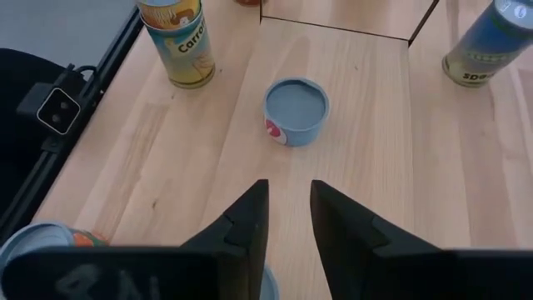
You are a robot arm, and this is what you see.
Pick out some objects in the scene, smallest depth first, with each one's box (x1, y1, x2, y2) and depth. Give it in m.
- carrot can: [0, 222, 107, 280]; 0.232 m
- small blue-grey can: [264, 78, 330, 147]; 0.273 m
- black camera: [17, 68, 85, 136]; 0.300 m
- blue tin can: [442, 0, 533, 87]; 0.306 m
- yellow tin can: [145, 8, 216, 88]; 0.311 m

